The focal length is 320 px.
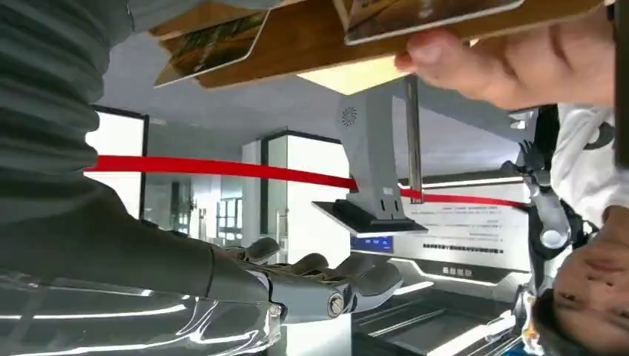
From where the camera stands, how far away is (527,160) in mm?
1575

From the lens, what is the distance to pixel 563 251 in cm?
146.2

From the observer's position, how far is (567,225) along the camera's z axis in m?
1.43

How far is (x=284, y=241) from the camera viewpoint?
11.259 ft

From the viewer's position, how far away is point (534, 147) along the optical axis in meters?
1.60

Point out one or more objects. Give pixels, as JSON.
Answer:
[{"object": "cards", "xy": [211, 44]}]

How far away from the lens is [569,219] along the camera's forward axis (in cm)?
149.4

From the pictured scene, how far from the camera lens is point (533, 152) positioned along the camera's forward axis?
1577 millimetres
